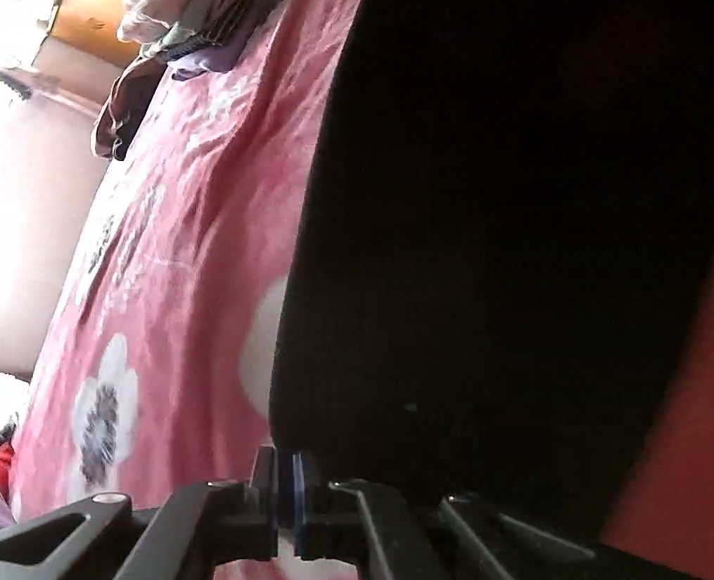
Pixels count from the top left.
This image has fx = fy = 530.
### What is the distance between the camera and the pink flowered blanket near column 169, row 278?
0.45 metres.

### So how far away from us is the spot at pixel column 153, row 7 in this picture?
0.55 metres.

### Range to the spot at pixel column 69, row 15?
2.37 metres.

### Could you tell me how far apart the pink flowered blanket near column 169, row 278 and the spot at pixel column 69, row 15 really are?
2.87 metres.

### Which is nearer to us in this shot, the spot at pixel column 649, row 442 or the spot at pixel column 143, row 227?
The spot at pixel column 649, row 442.

### The spot at pixel column 2, row 338 is how far from the camera?
2.79 metres.

### Estimate depth: the spot at pixel column 20, row 36.
2.66 metres.

